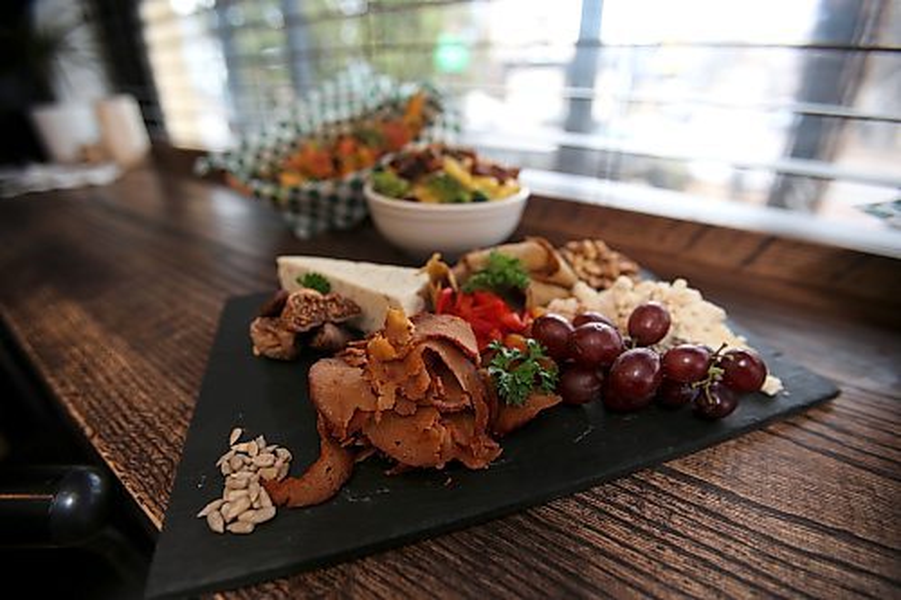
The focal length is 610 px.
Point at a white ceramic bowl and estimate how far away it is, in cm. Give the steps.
Location: (445, 222)
Edges: (375, 224), (518, 222)
Apparent size = √((518 - 375)² + (224 - 222)²) = 143 px
Actual size ≈ 10.3 cm
Distance = focal length × actual size / apparent size = 610 × 10.3 / 143 = 43.9 cm
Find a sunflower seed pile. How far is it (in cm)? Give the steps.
Location: (245, 485)
Edges: (224, 532), (265, 440)
Apparent size = √((265 - 224)² + (532 - 440)²) = 101 px
Actual size ≈ 4.3 cm
Distance = focal length × actual size / apparent size = 610 × 4.3 / 101 = 26.0 cm
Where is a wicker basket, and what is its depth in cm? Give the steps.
Location: (323, 127)
Edges: (242, 191), (431, 87)
Apparent size = √((431 - 242)² + (191 - 87)²) = 216 px
Actual size ≈ 20.3 cm
Distance = focal length × actual size / apparent size = 610 × 20.3 / 216 = 57.3 cm
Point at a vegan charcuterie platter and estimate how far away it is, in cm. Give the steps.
Location: (445, 400)
Edges: (181, 465), (813, 373)
Apparent size = √((813 - 181)² + (465 - 373)²) = 639 px
Actual size ≈ 30.8 cm
Distance = focal length × actual size / apparent size = 610 × 30.8 / 639 = 29.4 cm
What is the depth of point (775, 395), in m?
0.32
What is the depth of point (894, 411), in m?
0.32
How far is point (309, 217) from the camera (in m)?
0.56
